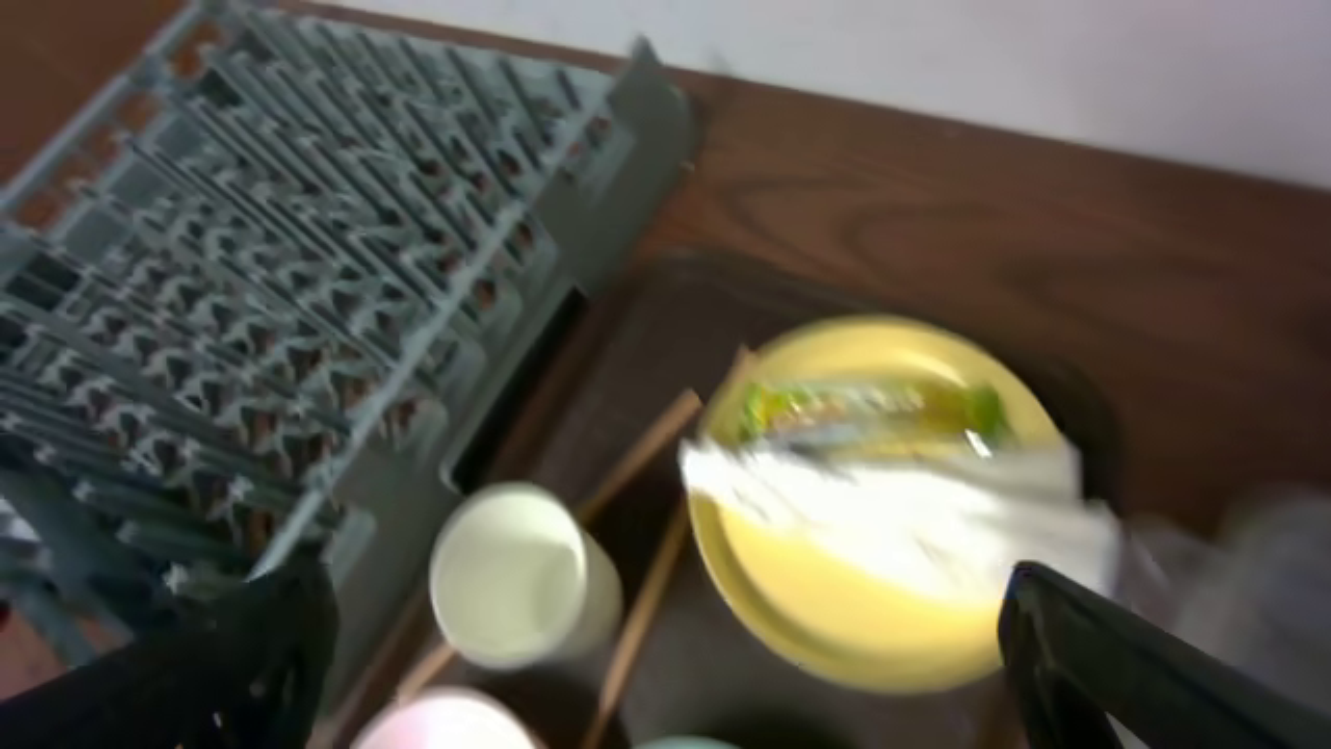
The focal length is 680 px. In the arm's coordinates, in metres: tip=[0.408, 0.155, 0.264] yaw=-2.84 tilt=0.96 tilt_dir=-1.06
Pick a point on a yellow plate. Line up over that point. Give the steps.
Yellow plate: at (857, 631)
Where the gripper would land: (822, 703)
Offset right in the picture ≈ 0.020 m
Offset up in the picture ≈ 0.031 m
Picture right, in the arm's axes = (cos(yaw), sin(yaw)) = (cos(-2.84), sin(-2.84)) = (-0.955, -0.297)
Picture up, in the arm's axes = (-sin(yaw), cos(yaw)) = (0.297, -0.955)
Move = offset right × picture right + offset up × picture up = 0.020 × (-0.955, -0.297) + 0.031 × (0.297, -0.955) = (-0.010, -0.036) m
Target = tip + move = (0.408, 0.155) + (-0.010, -0.036) = (0.398, 0.119) m
Length of the move = √((-0.010)² + (-0.036)²) = 0.037 m
Lined up before the move (within 0.02 m)? 0.037 ≥ 0.02, so no
